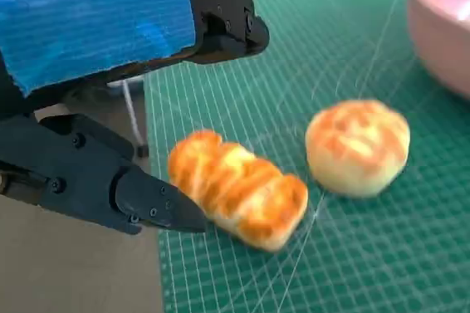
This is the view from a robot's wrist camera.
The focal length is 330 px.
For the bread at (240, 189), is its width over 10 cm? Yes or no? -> no
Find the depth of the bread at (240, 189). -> It's about 21.8 cm away.
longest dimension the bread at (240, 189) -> Maybe 10.6 cm.
